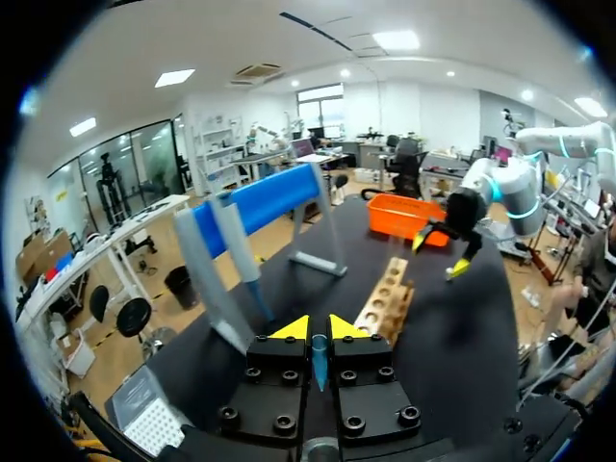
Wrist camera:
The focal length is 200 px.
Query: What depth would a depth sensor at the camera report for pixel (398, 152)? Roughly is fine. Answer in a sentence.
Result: I'd estimate 2.7 meters.
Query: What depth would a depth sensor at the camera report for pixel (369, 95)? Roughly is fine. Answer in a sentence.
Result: I'd estimate 4.2 meters.
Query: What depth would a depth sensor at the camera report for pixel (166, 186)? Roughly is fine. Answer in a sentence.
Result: I'd estimate 4.4 meters.
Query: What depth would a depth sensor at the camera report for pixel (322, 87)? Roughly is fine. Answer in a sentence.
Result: I'd estimate 4.7 meters.
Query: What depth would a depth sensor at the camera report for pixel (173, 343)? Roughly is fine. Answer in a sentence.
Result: I'd estimate 0.3 meters.
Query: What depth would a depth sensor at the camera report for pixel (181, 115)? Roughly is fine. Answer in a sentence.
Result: I'd estimate 3.4 meters.
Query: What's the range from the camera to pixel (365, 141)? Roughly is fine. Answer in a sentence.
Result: That's 4.0 meters.
